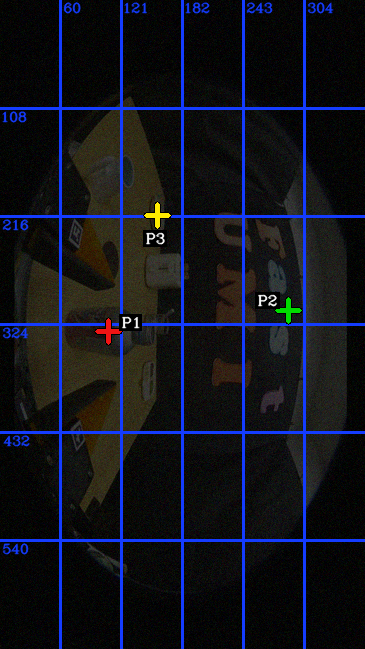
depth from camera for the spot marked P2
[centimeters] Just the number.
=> 85.9
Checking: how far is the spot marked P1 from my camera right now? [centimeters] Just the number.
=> 19.7
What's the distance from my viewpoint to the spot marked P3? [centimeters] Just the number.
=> 70.0
